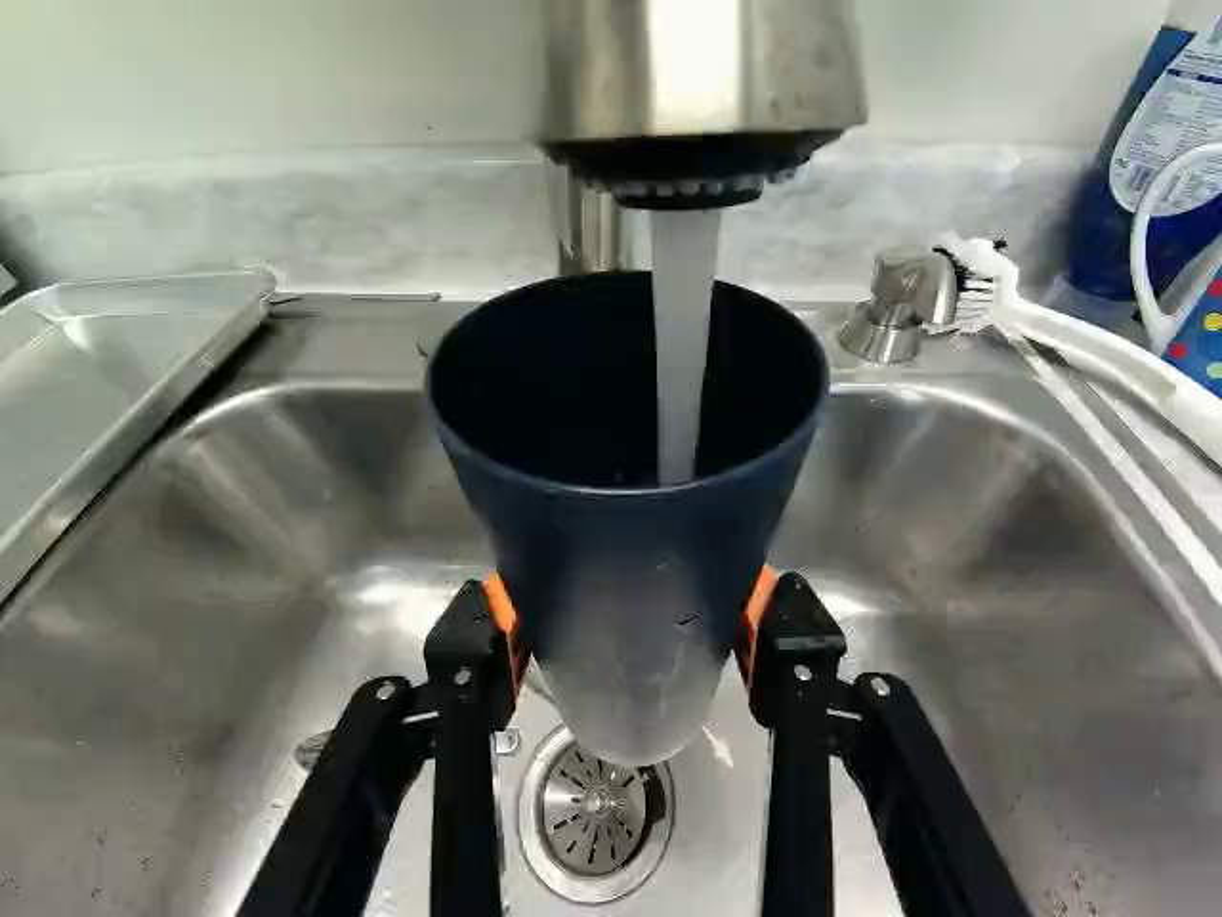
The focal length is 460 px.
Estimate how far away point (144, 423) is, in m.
0.253
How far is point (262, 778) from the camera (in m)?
0.319
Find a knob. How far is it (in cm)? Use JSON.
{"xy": [884, 310], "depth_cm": 30.0}
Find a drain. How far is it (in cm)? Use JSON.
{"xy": [594, 812], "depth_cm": 32.5}
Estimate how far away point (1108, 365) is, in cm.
28.7
